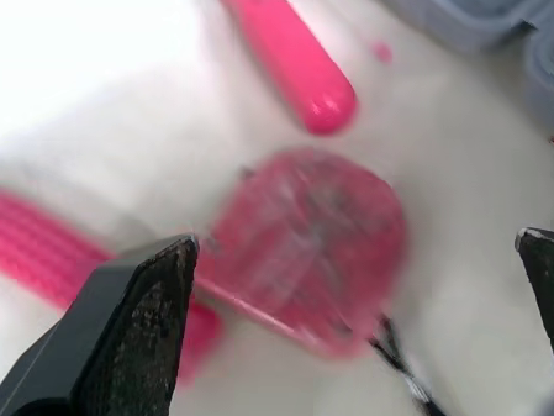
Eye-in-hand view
- How far does the camera sit from pixel (452, 261)? Reply in plain English.
- The distance from the camera to pixel (452, 261) is 5.7 in.
- What's the distance to the spot at pixel (307, 249) from the camera position? Reply in plain English.
- Measured from the camera, the spot at pixel (307, 249) is 5.4 in away.
- Tell me the distance from the viewpoint to pixel (306, 24). Reply in plain English.
- From the viewpoint of this photo, pixel (306, 24) is 7.1 in away.
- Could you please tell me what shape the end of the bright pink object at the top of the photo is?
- Rounded
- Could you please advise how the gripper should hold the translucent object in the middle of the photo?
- Gently, by its opposite sides
- What's the distance to pixel (85, 146) from the camera position? Reply in plain English.
- Pixel (85, 146) has a depth from the camera of 6.5 in.
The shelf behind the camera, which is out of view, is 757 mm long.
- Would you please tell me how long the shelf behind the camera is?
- 757 mm
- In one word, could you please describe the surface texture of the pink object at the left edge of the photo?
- Ridged
